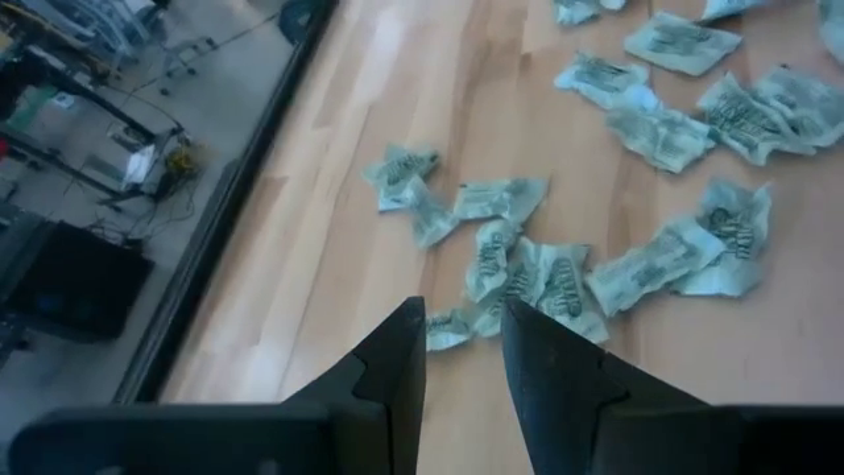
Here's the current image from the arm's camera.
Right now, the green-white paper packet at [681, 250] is 12.7 cm from the gripper tips.
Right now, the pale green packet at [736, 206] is 14.9 cm from the gripper tips.
